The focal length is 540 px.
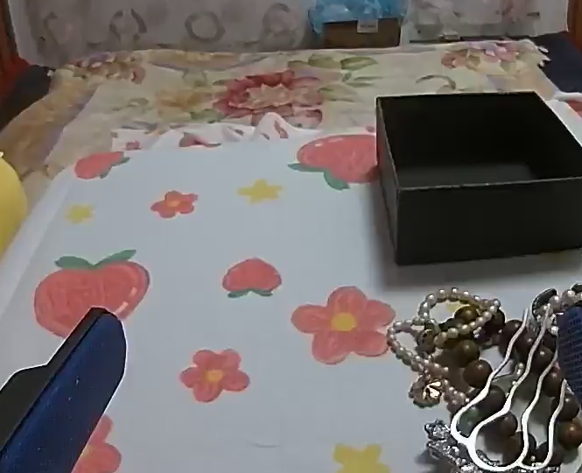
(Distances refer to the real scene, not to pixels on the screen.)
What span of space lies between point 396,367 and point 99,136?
0.939 m

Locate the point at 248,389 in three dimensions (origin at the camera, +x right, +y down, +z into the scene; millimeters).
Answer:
(-22, 77, 264)

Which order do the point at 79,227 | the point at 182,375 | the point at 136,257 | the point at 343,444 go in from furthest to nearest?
the point at 79,227 > the point at 136,257 > the point at 182,375 > the point at 343,444

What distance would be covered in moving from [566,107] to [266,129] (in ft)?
2.028

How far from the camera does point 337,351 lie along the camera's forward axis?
0.915 feet

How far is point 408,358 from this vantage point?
0.267 m

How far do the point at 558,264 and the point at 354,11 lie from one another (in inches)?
73.41

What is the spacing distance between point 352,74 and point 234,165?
0.970 m

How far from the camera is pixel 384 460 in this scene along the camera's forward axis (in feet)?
0.736

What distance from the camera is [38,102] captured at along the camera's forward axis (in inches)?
44.63

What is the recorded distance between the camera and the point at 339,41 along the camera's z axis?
1.912 meters

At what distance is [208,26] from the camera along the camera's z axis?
2.093 meters

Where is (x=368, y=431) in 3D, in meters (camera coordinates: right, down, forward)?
(0.034, 0.091, 0.238)

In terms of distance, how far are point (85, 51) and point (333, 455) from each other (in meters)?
2.285

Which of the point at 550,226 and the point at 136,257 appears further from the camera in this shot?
the point at 136,257

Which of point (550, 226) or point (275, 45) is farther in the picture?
point (275, 45)

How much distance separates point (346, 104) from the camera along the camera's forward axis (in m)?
1.187

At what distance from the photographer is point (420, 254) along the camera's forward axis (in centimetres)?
31.8

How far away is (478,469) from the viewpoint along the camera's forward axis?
0.657ft

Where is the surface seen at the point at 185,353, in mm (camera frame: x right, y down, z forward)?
(-57, 64, 286)

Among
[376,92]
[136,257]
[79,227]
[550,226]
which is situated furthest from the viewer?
[376,92]

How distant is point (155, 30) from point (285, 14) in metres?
0.555
